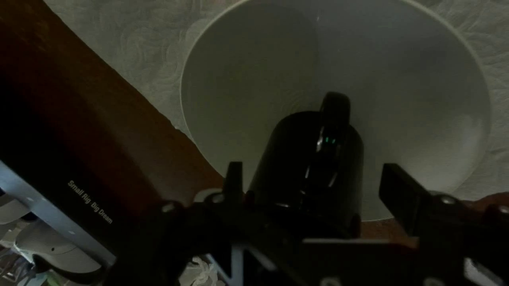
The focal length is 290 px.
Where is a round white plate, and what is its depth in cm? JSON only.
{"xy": [283, 51], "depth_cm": 19.8}
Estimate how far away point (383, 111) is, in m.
0.210
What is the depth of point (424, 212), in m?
0.112
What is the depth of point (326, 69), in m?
0.202
